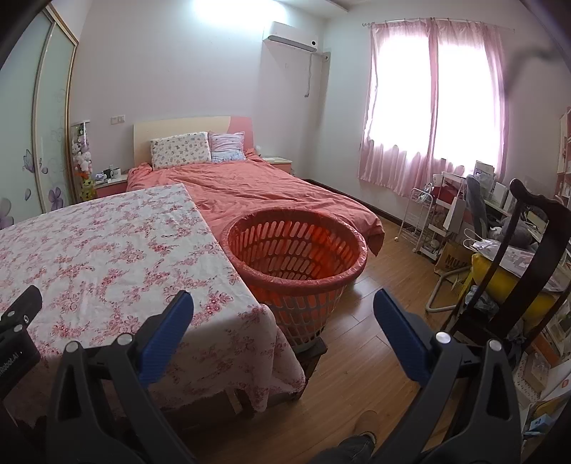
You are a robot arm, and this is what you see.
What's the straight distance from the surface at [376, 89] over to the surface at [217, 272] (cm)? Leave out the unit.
289.3
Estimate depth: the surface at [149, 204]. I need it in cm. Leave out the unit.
48.5
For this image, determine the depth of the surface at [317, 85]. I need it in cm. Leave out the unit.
287.8
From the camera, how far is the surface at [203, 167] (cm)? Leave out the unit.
202.2
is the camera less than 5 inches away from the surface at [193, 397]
No.
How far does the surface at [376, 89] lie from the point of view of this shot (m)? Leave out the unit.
2.134
